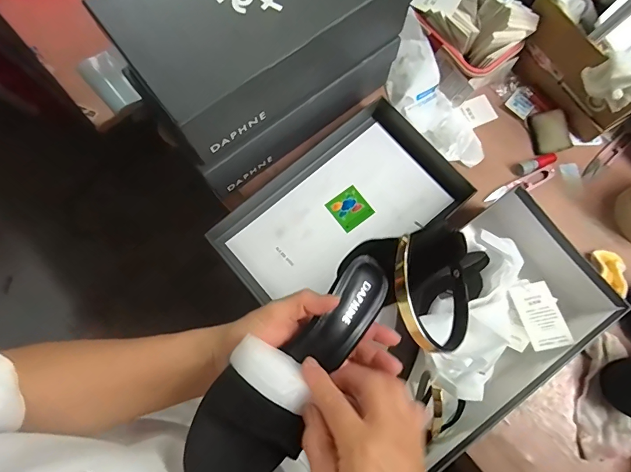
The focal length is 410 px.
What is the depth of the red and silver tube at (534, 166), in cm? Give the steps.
Opposite edges: (512, 172), (557, 156)
Real size ≈ 6.5 cm
Size in pixels = sqrt((557 - 512)^2 + (172 - 156)^2) = 48 px
Depth = focal length * real size / size in pixels = 410 * 6.5 / 48 = 55.5 cm
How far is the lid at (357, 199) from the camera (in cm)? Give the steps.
Opposite edges: (247, 288), (430, 144)
Real size ≈ 30.8 cm
Size in pixels = sqrt((430 - 247)^2 + (288 - 144)^2) = 233 px
Depth = focal length * real size / size in pixels = 410 * 30.8 / 233 = 54.2 cm
